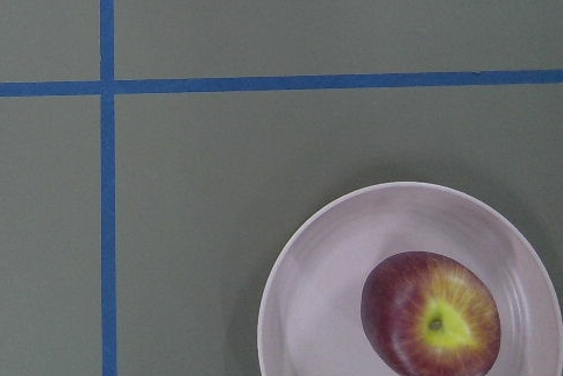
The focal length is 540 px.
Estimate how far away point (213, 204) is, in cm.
38.4
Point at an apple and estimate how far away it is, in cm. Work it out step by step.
Position in the image: (429, 314)
Opposite edges: (362, 320), (499, 320)
Size in pixels = 499 - 362 = 137 px
Real size ≈ 7.6 cm
Depth = focal length · real size / size in pixels = 540 · 7.6 / 137 = 30.0 cm
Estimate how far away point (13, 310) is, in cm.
37.4
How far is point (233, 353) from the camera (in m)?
0.37
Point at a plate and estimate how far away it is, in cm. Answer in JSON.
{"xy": [313, 346], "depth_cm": 36.9}
